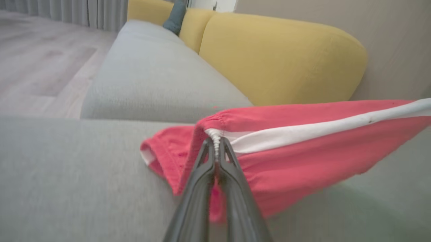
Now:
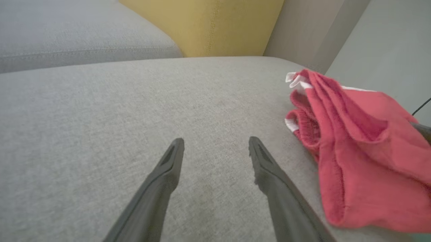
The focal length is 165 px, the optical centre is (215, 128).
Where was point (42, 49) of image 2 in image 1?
[179, 107]
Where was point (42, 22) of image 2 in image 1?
[179, 86]
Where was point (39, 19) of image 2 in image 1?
[176, 83]
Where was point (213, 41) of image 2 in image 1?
hidden
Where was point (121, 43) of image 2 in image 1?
[225, 109]
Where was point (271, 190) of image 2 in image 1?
on the gripper
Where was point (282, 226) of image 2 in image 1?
on the gripper
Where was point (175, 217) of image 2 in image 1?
out of view
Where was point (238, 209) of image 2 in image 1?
out of view
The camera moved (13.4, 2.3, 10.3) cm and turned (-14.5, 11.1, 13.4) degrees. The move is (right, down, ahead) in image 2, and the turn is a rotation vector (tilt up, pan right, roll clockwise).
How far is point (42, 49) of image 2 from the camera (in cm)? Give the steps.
Same point in image 1: (179, 107)
Lens distortion: too large to triangulate
Estimated depth ≈ 30.9 cm
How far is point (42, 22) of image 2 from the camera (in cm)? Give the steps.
Same point in image 1: (179, 86)
Lens distortion: too large to triangulate
Estimated depth ≈ 33.7 cm
